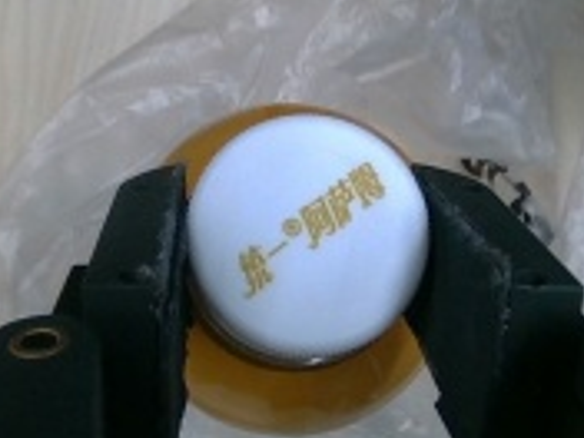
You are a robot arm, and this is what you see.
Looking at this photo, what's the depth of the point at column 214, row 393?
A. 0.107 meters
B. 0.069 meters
A
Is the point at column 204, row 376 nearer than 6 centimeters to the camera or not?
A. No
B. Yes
A
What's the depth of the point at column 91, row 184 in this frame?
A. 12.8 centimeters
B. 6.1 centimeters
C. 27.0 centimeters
C
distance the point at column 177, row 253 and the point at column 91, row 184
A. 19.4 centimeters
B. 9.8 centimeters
A
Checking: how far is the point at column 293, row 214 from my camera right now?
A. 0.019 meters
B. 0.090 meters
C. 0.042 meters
B
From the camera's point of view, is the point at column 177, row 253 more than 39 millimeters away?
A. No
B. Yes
B
